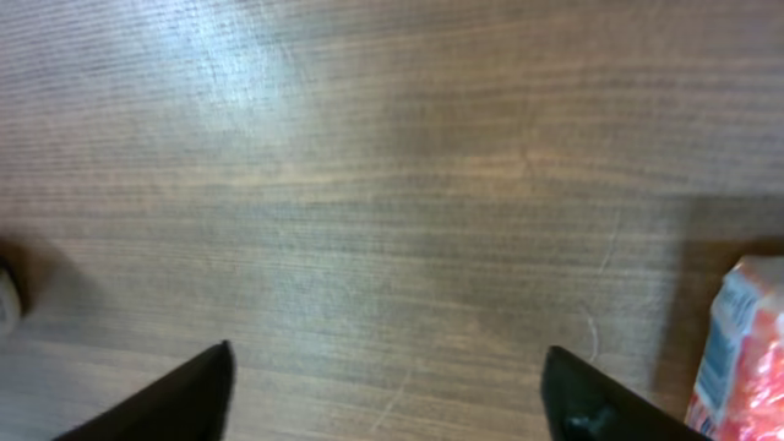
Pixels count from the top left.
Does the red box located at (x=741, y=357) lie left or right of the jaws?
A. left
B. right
B.
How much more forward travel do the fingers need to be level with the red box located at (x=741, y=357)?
0.3 in.
